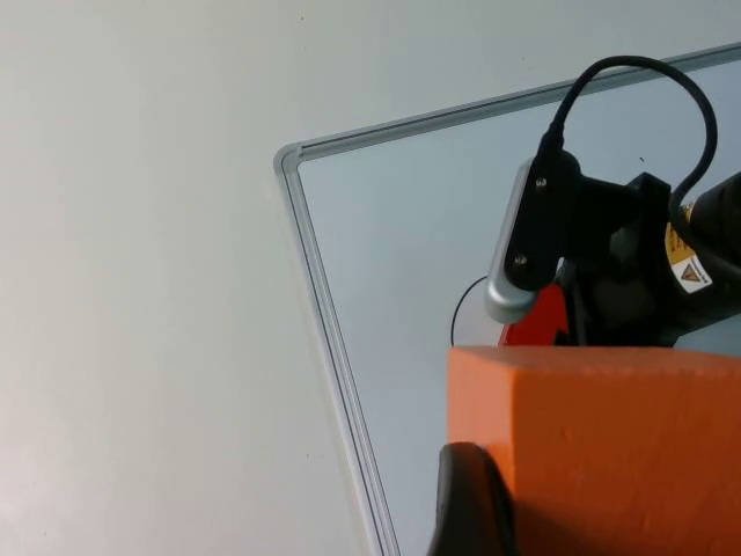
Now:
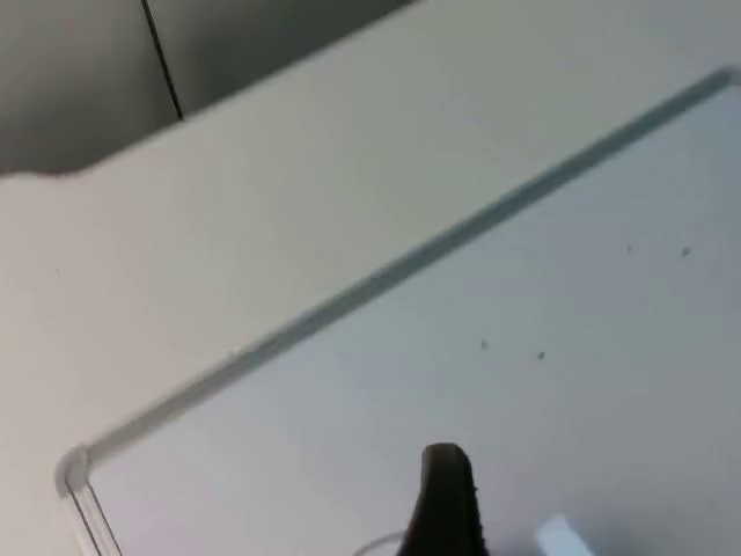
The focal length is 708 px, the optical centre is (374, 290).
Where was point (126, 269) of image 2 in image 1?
[357, 29]
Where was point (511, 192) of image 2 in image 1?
[704, 48]
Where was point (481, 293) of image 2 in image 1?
[650, 122]
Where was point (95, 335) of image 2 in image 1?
[323, 73]
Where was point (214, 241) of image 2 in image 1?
[433, 25]
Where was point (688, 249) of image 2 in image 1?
out of view
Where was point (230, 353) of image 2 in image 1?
[425, 115]
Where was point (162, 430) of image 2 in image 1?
[360, 155]
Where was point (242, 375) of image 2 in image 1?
[431, 133]
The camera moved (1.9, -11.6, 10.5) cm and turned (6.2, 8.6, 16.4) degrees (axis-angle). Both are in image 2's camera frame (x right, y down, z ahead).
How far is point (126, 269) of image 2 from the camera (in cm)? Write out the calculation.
Match in image 1: (357, 29)
Lens distortion: small
Corrected for the turn = (357, 29) rotated by (-6.2, -8.6, -16.4) degrees = (191, 138)
Parallax in y = 138 - 269 = -131 px
Pixels from centre = 138 - 290 = -152 px
Depth = (focal length * move down - pixels from centre * move ahead) / parallax = (708 * (-11.6) - (-152) * 10.5) / (-131) = (-8212.8 - (-1596)) / (-131) = -6616.8 / (-131) = 50.5 cm
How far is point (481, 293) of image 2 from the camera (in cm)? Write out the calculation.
Match in image 1: (650, 122)
Lens distortion: small
Corrected for the turn = (650, 122) rotated by (-6.2, -8.6, -16.4) degrees = (486, 154)
Parallax in y = 154 - 293 = -139 px
Pixels from centre = 154 - 290 = -136 px
Depth = (focal length * move down - pixels from centre * move ahead) / parallax = (708 * (-11.6) - (-136) * 10.5) / (-139) = (-8212.8 - (-1428)) / (-139) = -6784.8 / (-139) = 48.8 cm
